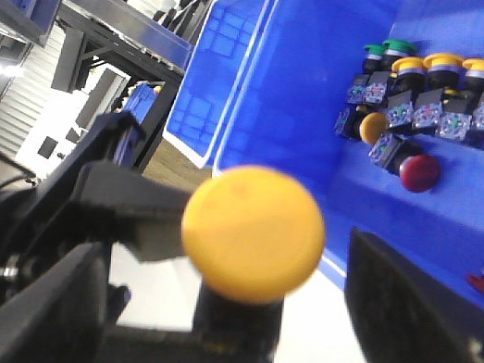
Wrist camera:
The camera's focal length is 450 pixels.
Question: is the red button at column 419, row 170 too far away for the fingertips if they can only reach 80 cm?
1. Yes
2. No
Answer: 2.

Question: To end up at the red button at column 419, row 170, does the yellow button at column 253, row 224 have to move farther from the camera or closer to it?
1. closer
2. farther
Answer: 2.

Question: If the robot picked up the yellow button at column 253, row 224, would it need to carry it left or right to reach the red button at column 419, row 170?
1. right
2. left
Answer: 1.

